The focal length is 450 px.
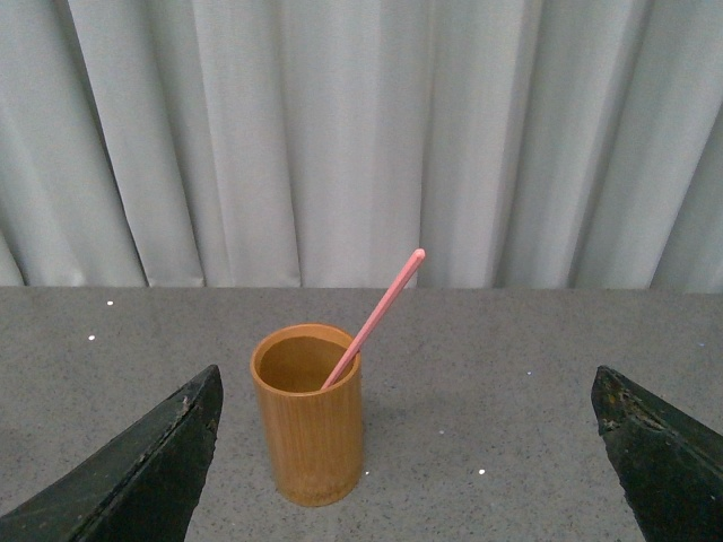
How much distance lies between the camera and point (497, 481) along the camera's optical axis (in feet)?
1.262

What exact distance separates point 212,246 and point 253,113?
0.671 ft

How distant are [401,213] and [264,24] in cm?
27.2

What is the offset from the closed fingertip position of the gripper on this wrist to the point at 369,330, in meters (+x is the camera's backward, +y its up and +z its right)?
(-0.217, -0.015, -0.002)

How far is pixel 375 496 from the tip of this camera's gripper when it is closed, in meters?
0.316

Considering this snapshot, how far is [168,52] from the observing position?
51.0 centimetres

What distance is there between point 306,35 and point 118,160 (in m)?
0.268

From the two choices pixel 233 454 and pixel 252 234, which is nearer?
pixel 233 454

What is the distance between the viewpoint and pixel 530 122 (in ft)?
1.905

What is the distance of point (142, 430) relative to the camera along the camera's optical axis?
7.6 cm

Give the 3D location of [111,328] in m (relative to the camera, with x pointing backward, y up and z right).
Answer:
(-0.566, -0.065, -0.318)

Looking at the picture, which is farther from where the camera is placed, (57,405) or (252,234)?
(252,234)

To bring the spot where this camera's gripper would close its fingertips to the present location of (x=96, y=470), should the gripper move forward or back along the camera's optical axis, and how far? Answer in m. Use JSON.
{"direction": "back", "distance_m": 0.033}

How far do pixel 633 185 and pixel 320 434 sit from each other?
54.2 centimetres

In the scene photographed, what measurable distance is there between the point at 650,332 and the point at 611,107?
0.929 feet

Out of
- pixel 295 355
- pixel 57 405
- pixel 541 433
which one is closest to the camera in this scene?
pixel 295 355

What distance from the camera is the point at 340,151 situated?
0.560 meters

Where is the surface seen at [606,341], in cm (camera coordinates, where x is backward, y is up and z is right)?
(-54.7, -8.0, 29.9)

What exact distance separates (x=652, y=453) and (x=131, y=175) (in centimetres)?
59.5

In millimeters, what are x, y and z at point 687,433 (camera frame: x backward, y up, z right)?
(-75, -27, 55)

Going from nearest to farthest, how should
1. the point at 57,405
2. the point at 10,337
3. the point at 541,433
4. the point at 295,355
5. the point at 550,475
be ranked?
1. the point at 295,355
2. the point at 550,475
3. the point at 541,433
4. the point at 57,405
5. the point at 10,337

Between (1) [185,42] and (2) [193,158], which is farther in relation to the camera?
(2) [193,158]

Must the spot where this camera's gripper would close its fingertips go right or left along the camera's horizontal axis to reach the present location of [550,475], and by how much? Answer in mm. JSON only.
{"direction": "right", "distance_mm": 157}

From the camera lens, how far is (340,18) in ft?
1.585

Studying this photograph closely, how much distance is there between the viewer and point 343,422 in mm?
332

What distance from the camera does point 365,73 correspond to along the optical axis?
1.658ft

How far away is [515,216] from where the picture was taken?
2.123ft
